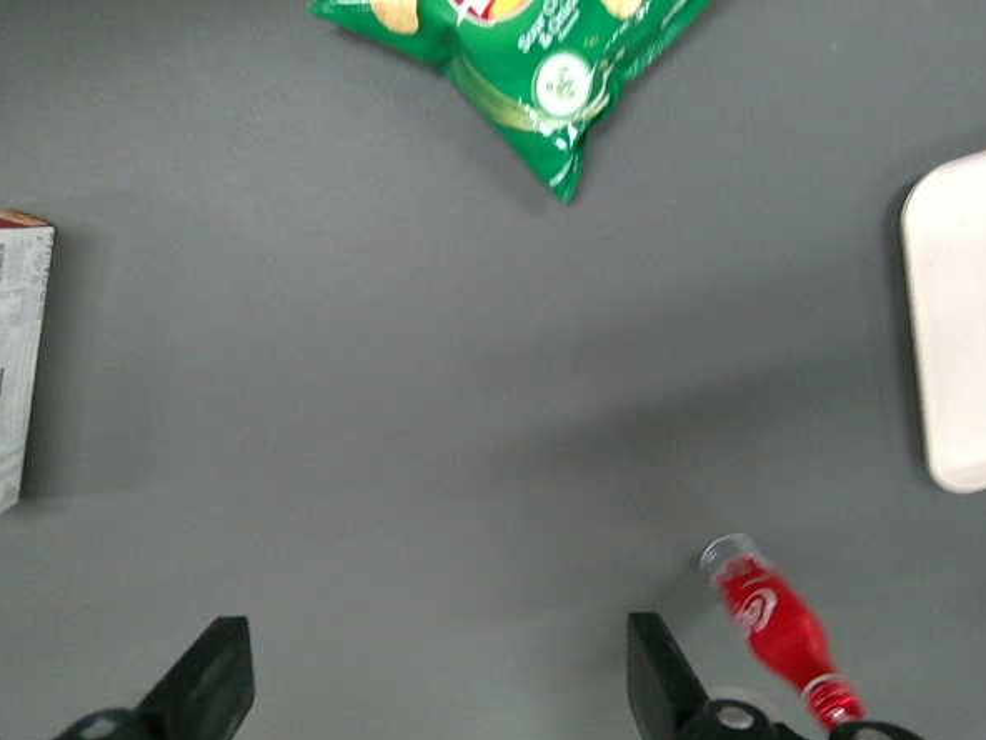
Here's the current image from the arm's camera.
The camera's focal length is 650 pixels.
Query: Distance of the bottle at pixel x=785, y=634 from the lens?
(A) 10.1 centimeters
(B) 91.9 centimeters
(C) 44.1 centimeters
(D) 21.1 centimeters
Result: C
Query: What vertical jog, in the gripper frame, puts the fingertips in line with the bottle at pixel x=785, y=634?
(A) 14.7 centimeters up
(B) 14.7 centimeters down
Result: B
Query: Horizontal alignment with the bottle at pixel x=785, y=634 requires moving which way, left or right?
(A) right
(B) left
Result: A
